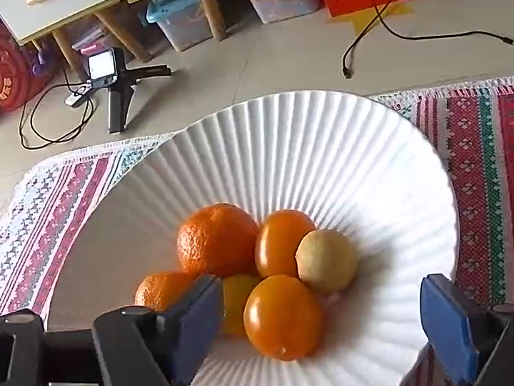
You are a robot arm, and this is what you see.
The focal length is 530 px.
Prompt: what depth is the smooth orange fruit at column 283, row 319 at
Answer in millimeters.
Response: Looks like 154 mm.

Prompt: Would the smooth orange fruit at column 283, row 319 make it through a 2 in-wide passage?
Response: yes

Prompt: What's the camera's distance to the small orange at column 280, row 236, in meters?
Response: The camera is 0.179 m from the small orange at column 280, row 236.

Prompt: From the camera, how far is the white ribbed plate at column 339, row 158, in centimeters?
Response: 20.2 cm or so.

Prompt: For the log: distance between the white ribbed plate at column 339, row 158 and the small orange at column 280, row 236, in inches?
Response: Approximately 1.6 in.

